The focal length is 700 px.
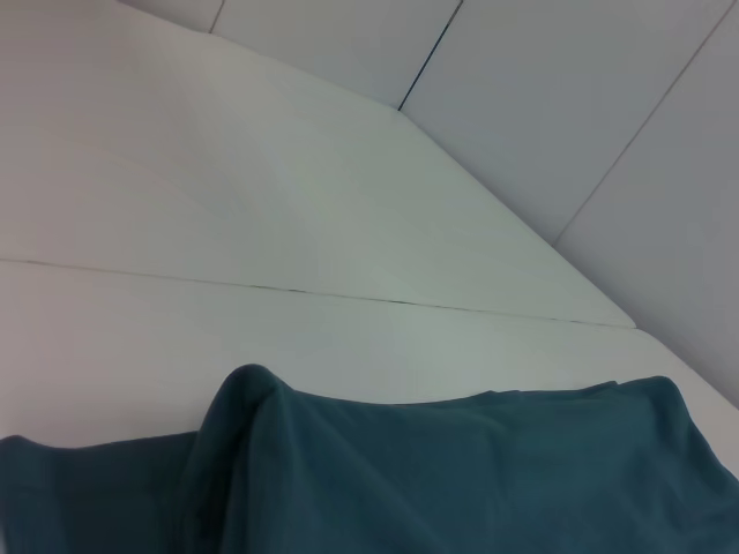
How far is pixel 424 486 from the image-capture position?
15.33 inches

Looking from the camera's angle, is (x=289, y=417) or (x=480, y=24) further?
(x=480, y=24)

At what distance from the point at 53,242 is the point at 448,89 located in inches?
36.71

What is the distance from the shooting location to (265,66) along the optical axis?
102.0 cm

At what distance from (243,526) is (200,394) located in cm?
10.1

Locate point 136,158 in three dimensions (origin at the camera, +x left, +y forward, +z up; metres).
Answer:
(0.175, 0.550, 0.096)

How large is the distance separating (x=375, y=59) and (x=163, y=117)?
0.61 metres

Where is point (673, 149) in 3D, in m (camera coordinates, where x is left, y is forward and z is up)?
(-0.414, 0.944, 0.176)

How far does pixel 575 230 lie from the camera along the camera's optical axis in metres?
1.04

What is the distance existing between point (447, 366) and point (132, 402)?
0.27m

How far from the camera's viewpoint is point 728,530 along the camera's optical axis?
51.3 cm

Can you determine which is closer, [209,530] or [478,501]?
[209,530]

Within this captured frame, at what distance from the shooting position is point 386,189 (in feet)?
2.75

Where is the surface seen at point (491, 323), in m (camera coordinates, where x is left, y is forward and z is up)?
(-0.120, 0.653, -0.039)

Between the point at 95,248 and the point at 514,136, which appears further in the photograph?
the point at 514,136

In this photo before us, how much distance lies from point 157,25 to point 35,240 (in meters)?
0.59

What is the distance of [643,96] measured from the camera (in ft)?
3.21

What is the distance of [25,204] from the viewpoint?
0.42 m

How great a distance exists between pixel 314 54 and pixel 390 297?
0.66 m

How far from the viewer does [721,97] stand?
2.968ft

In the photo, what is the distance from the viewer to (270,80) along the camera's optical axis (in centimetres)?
97.7

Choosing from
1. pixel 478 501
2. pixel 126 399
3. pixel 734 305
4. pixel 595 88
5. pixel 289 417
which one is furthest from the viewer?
pixel 595 88

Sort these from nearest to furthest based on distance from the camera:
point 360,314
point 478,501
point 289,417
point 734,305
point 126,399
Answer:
point 289,417 → point 126,399 → point 478,501 → point 360,314 → point 734,305
